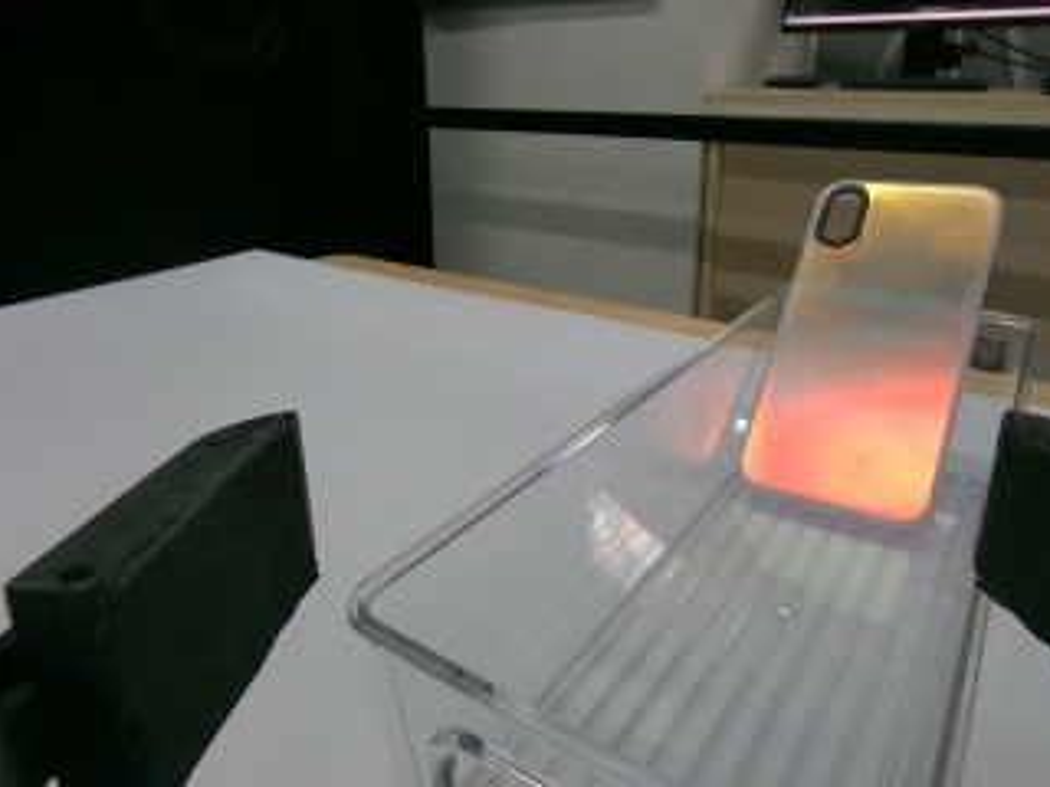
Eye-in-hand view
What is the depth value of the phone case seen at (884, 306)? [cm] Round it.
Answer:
The depth is 29 centimetres.
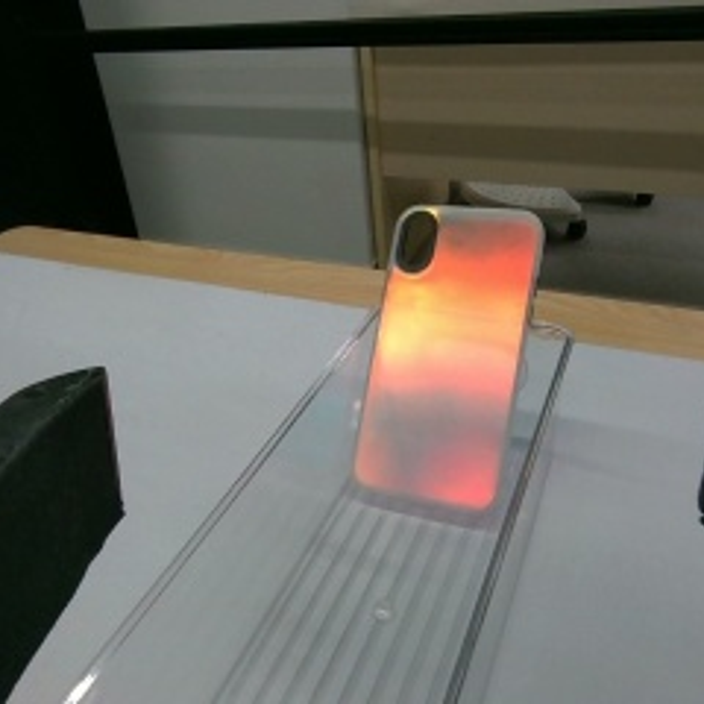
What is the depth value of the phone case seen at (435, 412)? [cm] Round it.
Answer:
The depth is 30 centimetres.
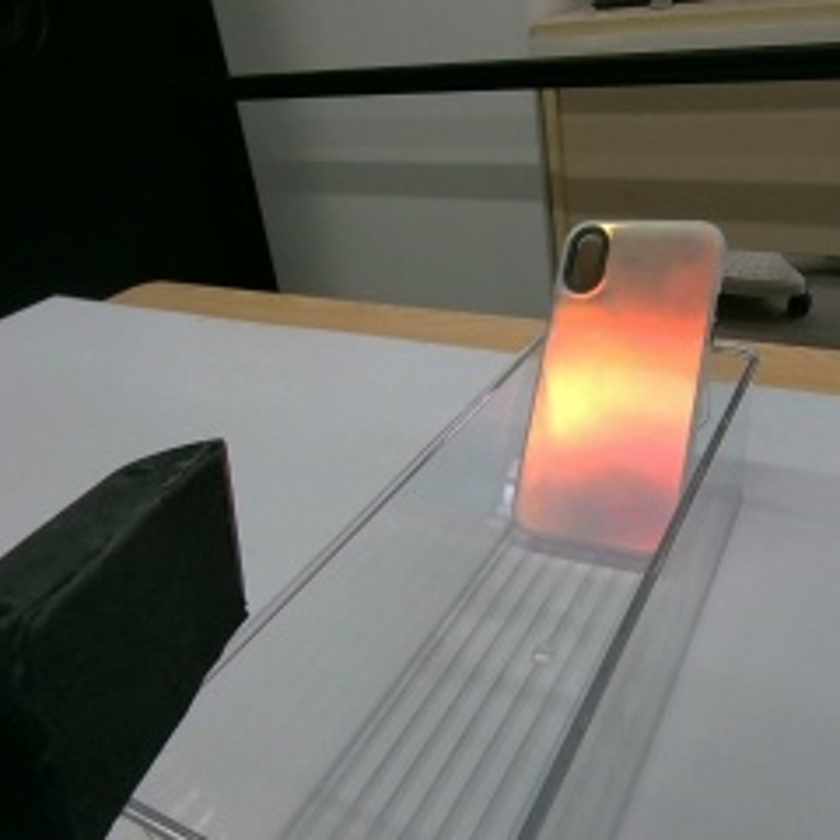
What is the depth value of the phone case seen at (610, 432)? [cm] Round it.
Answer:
The depth is 32 centimetres.
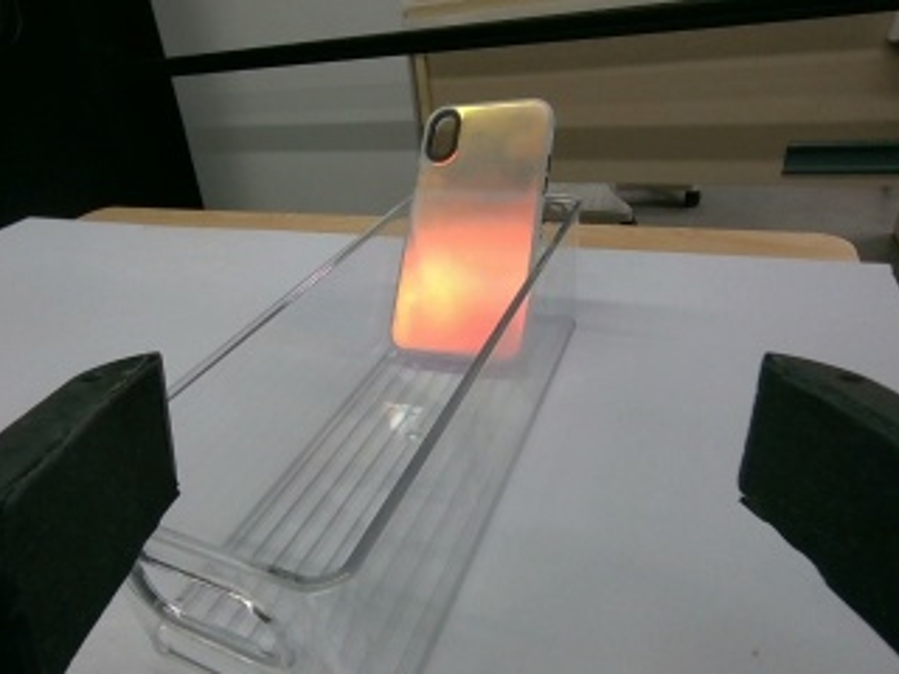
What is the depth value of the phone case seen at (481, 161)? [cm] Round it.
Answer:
The depth is 33 centimetres.
